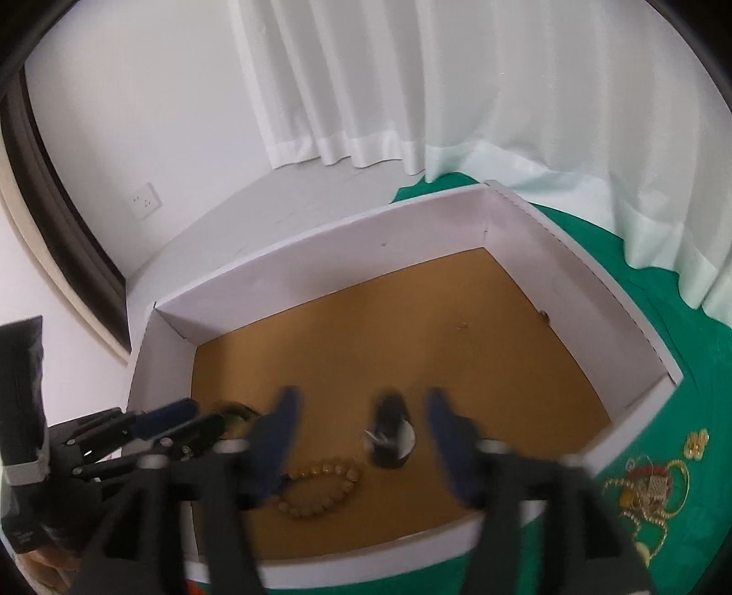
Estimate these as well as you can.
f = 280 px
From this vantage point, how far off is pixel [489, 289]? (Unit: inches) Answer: Estimated at 12.4 inches.
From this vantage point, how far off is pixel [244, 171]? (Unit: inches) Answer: Estimated at 30.3 inches.
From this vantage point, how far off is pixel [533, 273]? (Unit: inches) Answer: Estimated at 10.6 inches.
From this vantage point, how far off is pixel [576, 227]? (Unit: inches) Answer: Estimated at 13.8 inches.
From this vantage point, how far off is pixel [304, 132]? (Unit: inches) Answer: Estimated at 27.8 inches.
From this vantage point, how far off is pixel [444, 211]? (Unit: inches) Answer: Estimated at 12.1 inches.
